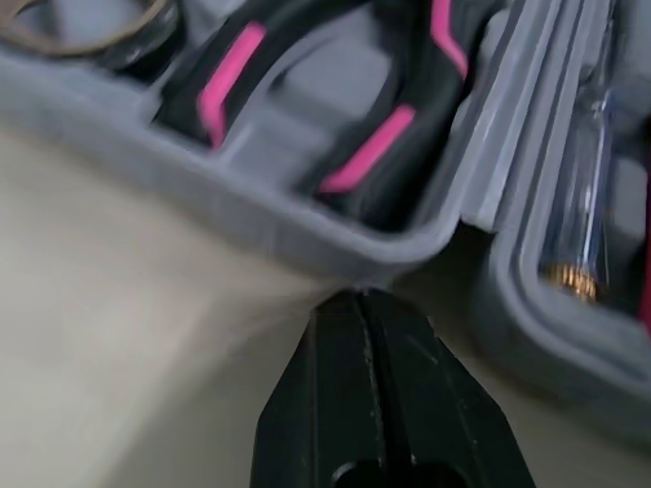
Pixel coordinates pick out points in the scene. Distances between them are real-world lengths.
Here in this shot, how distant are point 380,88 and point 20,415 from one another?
96mm

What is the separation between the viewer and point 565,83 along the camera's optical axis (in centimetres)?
12.0

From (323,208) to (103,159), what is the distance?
0.04 meters

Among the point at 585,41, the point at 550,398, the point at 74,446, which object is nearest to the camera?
the point at 74,446

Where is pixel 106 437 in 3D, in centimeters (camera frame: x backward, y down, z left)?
(-8.0, 3.1, 3.5)

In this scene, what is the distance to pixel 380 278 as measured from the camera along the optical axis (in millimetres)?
94

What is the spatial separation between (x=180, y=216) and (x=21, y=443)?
4.7cm

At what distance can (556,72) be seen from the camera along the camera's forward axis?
0.399 feet

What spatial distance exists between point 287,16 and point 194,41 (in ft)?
0.07

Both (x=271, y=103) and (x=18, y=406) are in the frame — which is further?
(x=271, y=103)

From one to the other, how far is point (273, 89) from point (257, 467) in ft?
0.27

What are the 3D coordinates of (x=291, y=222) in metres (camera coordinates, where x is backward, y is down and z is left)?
(-0.088, -0.003, 0.006)

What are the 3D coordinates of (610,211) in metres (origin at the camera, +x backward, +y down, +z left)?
(-0.114, -0.007, -0.064)

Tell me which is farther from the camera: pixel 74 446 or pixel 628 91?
pixel 628 91

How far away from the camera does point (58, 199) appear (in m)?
0.10

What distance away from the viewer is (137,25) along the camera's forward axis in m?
0.10

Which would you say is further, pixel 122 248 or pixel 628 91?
pixel 628 91

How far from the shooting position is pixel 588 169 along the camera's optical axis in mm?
114

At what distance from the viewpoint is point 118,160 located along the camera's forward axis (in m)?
0.10

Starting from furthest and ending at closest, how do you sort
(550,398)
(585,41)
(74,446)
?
(585,41) → (550,398) → (74,446)

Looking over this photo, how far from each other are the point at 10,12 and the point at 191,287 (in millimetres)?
68

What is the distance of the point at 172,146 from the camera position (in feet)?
0.29

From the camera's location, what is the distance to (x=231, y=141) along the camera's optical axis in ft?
0.34
